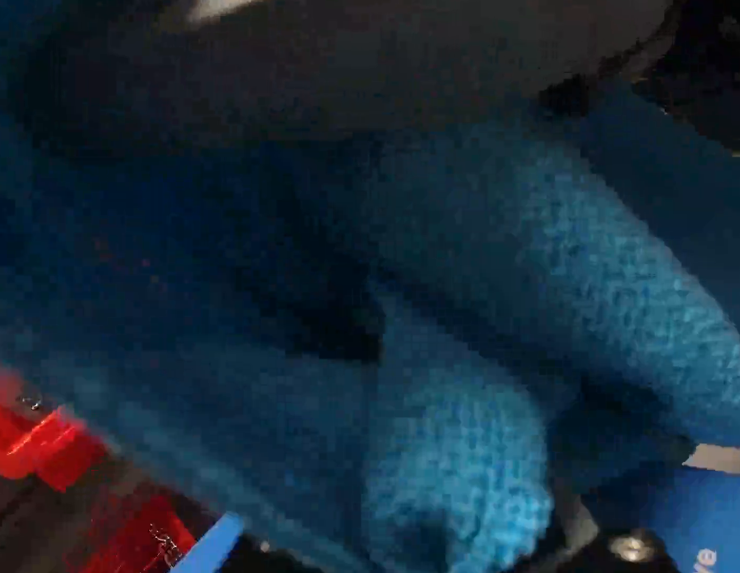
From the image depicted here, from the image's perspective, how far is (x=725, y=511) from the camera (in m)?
0.09

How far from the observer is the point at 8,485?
35.1 cm

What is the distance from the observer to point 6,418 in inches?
9.74

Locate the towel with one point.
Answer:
(509, 288)

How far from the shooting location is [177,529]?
0.34 m
